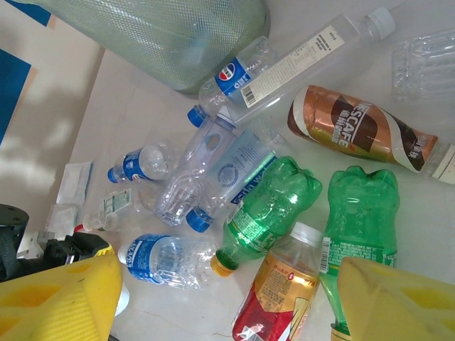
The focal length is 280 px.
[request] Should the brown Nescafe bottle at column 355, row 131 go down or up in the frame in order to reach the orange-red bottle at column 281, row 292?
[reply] Down.
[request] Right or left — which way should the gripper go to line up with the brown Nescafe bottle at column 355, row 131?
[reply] Right.
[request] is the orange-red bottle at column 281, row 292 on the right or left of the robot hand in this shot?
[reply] Right.
